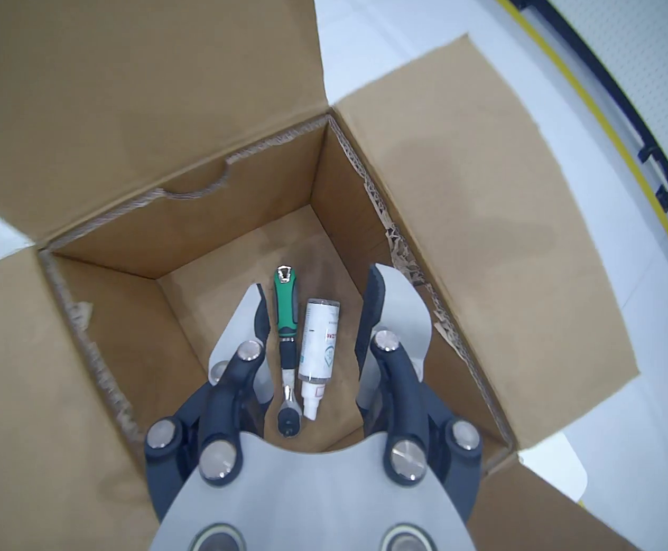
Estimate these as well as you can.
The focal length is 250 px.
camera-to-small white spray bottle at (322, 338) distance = 29.3 cm
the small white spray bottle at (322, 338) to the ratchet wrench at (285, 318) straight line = 5.1 cm
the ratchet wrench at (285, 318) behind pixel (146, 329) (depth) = 7.1 cm
